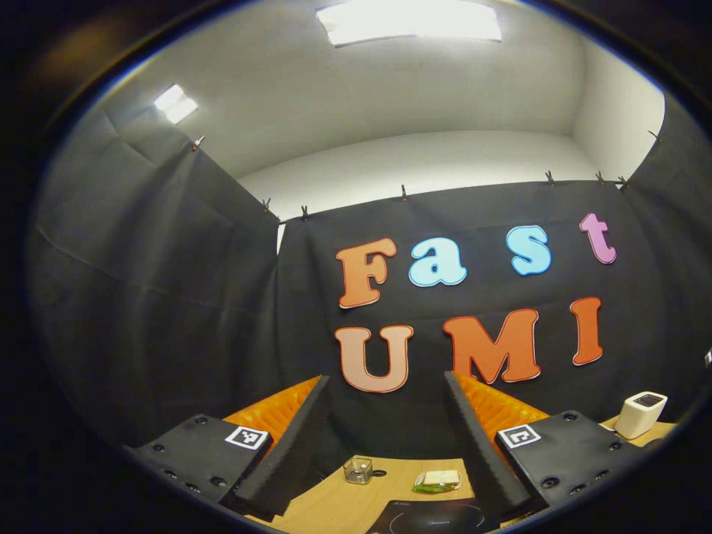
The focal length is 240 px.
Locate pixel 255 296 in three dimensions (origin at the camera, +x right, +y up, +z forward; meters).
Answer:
(-0.406, -0.131, 0.874)

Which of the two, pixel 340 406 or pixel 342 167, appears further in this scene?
pixel 342 167

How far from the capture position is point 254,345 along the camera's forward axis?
0.77 m

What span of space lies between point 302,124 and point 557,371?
2773 mm

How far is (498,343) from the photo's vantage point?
58.1 centimetres

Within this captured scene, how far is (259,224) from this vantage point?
1043 mm

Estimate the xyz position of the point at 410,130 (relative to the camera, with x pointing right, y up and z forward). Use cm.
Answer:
(52.2, 162.2, 201.5)

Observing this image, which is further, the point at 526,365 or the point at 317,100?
the point at 317,100

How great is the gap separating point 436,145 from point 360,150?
778mm

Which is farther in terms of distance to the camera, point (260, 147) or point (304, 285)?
point (260, 147)

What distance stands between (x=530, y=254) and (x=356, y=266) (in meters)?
0.65

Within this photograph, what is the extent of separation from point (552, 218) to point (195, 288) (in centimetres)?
129.8

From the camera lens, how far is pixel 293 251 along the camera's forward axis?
41.82 inches

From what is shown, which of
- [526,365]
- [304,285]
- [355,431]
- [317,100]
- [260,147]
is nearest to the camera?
[526,365]

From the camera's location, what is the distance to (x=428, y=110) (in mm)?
1709

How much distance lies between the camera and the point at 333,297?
894 mm

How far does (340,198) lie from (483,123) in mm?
1791

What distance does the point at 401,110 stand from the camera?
1.76 metres

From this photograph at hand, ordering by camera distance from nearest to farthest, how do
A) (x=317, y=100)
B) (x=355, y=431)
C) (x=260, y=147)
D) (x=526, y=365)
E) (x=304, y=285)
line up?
(x=526, y=365), (x=355, y=431), (x=304, y=285), (x=317, y=100), (x=260, y=147)

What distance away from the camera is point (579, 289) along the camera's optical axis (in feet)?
1.67

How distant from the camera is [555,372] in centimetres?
45.5

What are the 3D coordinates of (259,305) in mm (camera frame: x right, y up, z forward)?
(-392, -171, 874)

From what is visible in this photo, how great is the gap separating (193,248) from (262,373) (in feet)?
1.79
